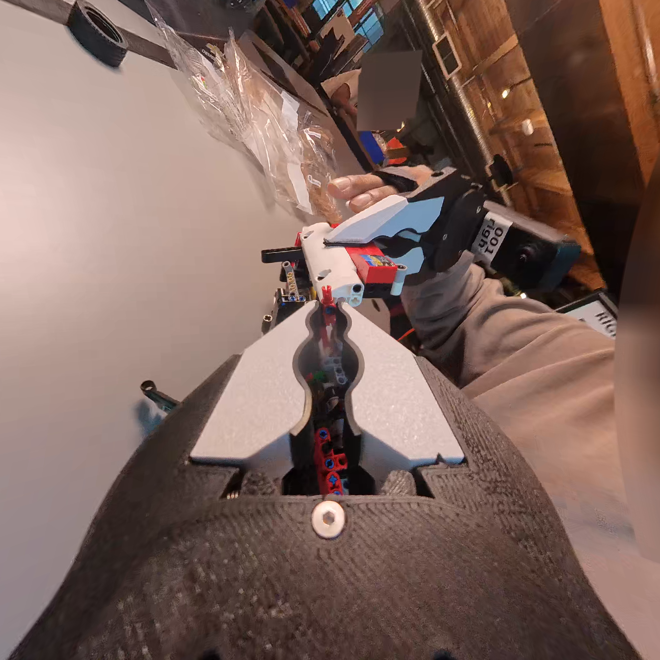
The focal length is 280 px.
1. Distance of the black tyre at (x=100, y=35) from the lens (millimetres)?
~262 millimetres
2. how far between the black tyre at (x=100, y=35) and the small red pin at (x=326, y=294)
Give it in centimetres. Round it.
~36 centimetres
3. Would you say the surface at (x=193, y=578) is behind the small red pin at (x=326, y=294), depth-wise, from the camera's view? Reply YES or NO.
NO
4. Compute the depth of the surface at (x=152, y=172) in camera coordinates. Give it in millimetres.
~266 millimetres
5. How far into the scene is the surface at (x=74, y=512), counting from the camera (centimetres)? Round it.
~13 centimetres
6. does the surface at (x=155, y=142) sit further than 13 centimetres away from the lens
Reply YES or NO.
YES
